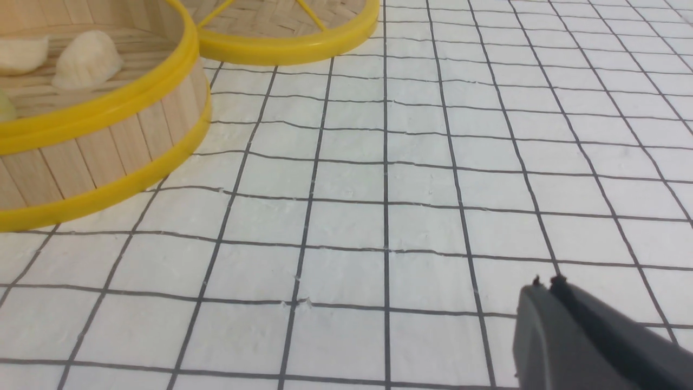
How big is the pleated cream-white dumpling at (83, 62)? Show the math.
Real size ~ 4.7 cm
Opposite edges: (54, 77), (115, 46)
Apparent size = sqrt((115 - 54)**2 + (77 - 46)**2) = 68 px
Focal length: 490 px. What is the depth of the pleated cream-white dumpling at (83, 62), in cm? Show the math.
Distance from the camera = focal length * real size / apparent size = 490 * 4.7 / 68 = 33.9 cm
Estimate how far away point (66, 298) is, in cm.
24.8
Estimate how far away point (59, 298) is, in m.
0.248
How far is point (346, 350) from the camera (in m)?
0.234
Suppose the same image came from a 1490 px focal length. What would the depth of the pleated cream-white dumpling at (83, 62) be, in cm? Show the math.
Distance from the camera = focal length * real size / apparent size = 1490 * 4.7 / 68 = 103.0 cm
